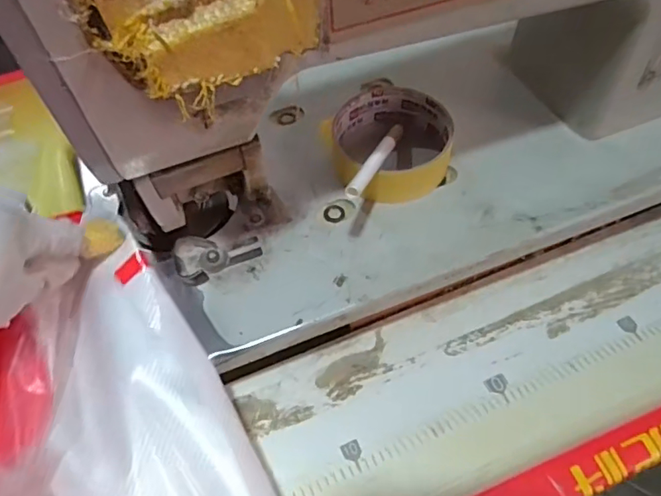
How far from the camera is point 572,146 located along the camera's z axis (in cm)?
36.7

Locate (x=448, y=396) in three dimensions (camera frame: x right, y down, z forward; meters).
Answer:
(0.074, 0.094, 0.329)

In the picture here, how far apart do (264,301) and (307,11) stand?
16.6 cm

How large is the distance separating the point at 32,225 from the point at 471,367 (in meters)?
0.273

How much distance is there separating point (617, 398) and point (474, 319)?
0.313ft

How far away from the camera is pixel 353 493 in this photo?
0.299 m

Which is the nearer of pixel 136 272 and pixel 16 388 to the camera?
pixel 16 388

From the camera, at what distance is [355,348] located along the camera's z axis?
1.138 ft

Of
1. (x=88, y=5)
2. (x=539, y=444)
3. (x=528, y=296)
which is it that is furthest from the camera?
(x=528, y=296)

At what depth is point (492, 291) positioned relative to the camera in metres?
0.367

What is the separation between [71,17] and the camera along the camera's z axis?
178mm

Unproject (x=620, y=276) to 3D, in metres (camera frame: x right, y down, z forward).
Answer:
(0.205, 0.020, 0.371)

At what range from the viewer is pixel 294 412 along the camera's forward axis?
0.325 meters

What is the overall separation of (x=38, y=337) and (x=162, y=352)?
0.067m

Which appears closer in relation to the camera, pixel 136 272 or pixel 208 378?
pixel 208 378

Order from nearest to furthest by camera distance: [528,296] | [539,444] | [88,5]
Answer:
[88,5]
[539,444]
[528,296]

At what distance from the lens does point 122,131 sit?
0.229m

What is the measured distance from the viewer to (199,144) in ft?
0.834

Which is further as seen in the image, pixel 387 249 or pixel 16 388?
pixel 387 249

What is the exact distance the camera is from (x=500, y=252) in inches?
12.82

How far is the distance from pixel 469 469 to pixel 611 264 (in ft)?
0.602

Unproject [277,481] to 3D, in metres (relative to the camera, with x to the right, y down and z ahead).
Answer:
(-0.031, 0.136, 0.304)
